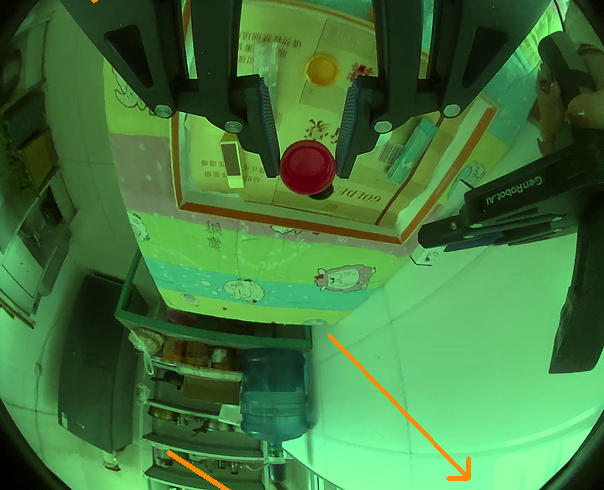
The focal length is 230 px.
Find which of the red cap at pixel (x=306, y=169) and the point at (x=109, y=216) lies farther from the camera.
The point at (x=109, y=216)
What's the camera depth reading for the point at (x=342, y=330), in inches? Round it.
25 inches
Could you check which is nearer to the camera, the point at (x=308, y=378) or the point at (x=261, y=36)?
The point at (x=261, y=36)
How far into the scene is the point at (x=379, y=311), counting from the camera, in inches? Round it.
19 inches
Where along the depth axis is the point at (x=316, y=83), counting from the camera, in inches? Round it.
7 inches
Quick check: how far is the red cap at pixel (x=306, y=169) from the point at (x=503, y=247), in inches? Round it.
12 inches
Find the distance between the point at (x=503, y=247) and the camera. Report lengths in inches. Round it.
9 inches
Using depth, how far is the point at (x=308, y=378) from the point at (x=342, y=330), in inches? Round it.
14 inches
